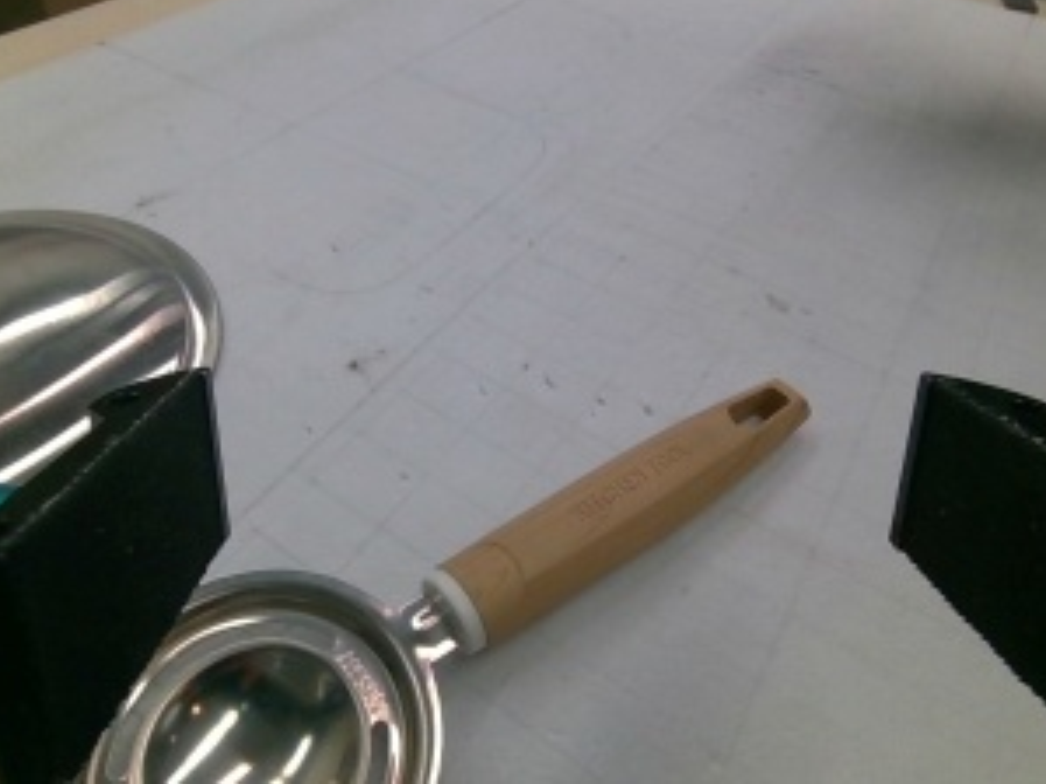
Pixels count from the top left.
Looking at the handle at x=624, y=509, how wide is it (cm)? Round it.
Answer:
Approximately 2 centimetres.
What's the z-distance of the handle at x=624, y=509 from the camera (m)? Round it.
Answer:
Approximately 0.18 metres.
